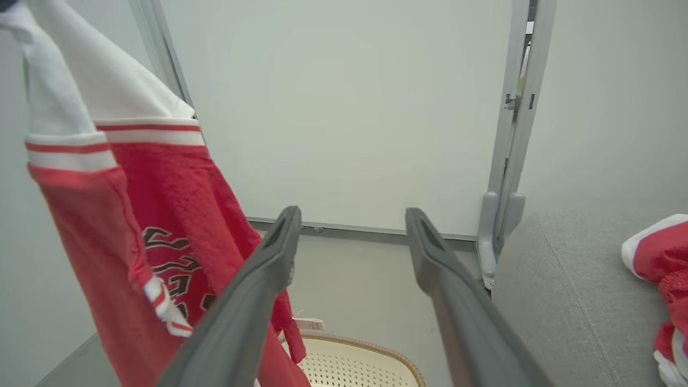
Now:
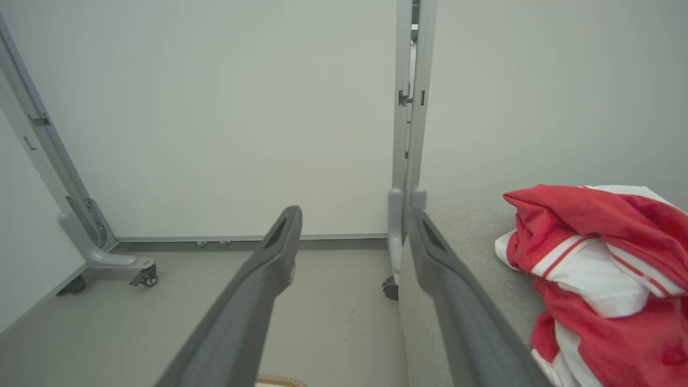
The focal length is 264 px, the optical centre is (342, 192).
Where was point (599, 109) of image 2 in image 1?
out of view
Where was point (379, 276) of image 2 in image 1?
hidden
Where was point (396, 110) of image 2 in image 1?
[501, 114]
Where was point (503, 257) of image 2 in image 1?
[629, 264]
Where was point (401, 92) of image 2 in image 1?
[508, 96]
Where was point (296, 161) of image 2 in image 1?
[393, 159]
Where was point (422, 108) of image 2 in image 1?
[529, 113]
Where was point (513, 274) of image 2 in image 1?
[636, 282]
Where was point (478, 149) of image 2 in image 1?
[591, 156]
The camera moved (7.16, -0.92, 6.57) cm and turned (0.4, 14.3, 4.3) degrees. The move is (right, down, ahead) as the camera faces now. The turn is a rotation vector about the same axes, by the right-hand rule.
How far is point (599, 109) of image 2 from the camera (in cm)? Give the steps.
Same point in image 1: out of view, so can't triangulate
Estimated depth ≈ 62.9 cm
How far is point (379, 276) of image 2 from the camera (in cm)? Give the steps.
Same point in image 1: hidden, so can't triangulate
Estimated depth ≈ 77.7 cm
